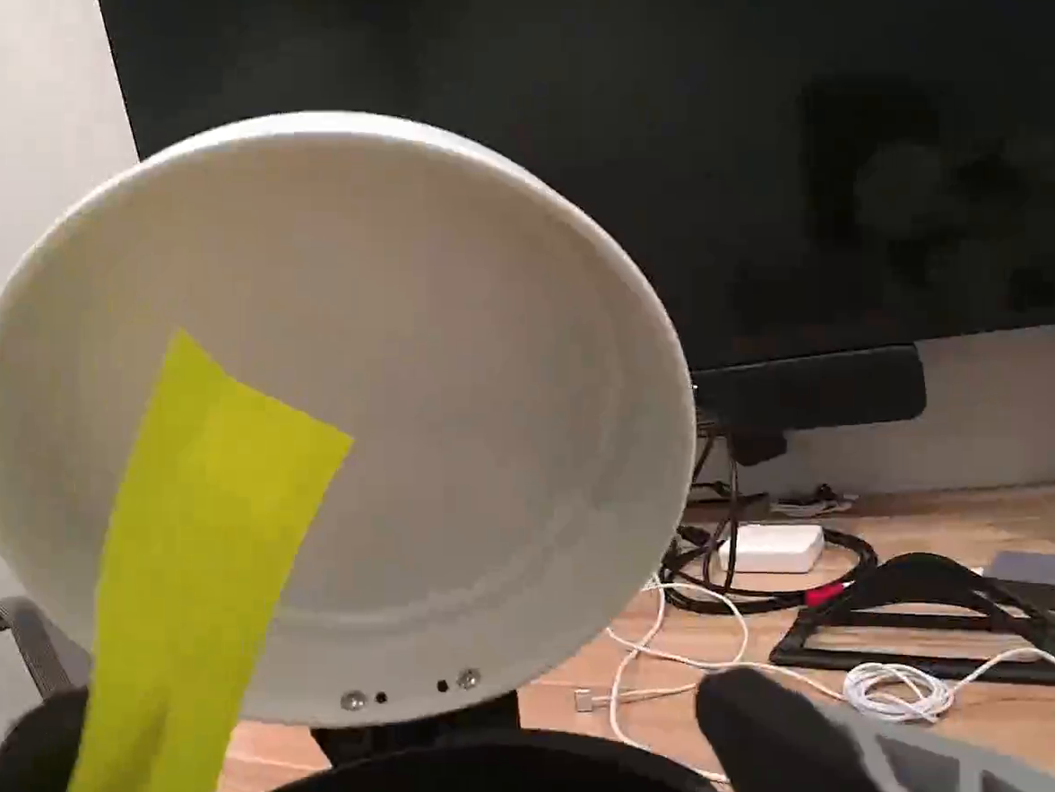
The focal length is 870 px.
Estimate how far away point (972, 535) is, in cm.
85.5
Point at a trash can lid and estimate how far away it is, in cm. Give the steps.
Pixel: (393, 279)
Edge pixels: (12, 274), (656, 560)
Apparent size = sqrt((656 - 12)^2 + (560 - 274)^2) = 705 px
Physical size: about 17.3 cm
Distance from the camera = focal length * physical size / apparent size = 870 * 17.3 / 705 = 21.3 cm
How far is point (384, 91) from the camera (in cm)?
107.6
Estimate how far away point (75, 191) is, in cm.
163.5
